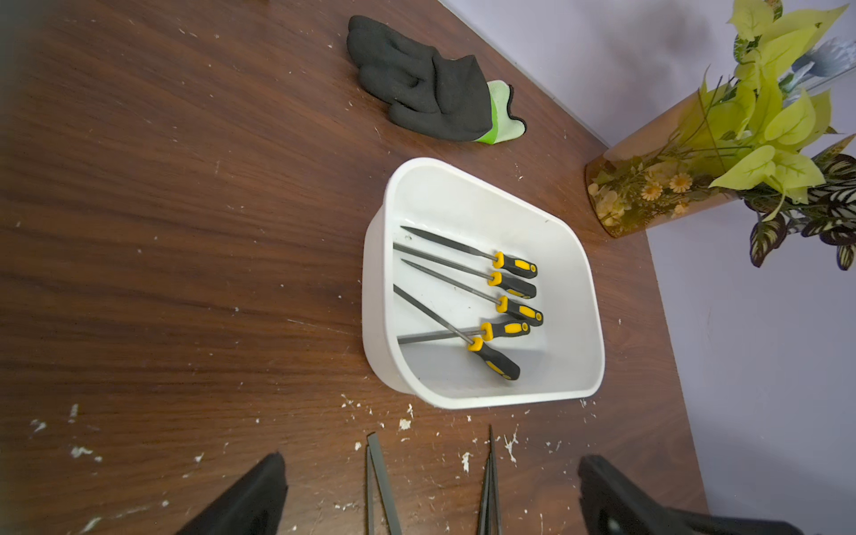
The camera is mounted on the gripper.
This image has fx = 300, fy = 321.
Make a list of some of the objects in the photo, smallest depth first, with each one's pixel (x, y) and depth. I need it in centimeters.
1. yellow black handled file: [500, 363]; 28.3 cm
2. yellow black handled file: [509, 329]; 29.5 cm
3. black green glove: [429, 93]; 30.7 cm
4. yellow black handled file: [521, 288]; 31.9 cm
5. white plastic bin: [563, 358]; 31.9 cm
6. yellow black handled file: [532, 316]; 32.4 cm
7. yellow black handled file: [519, 267]; 33.3 cm
8. glass vase: [641, 182]; 46.3 cm

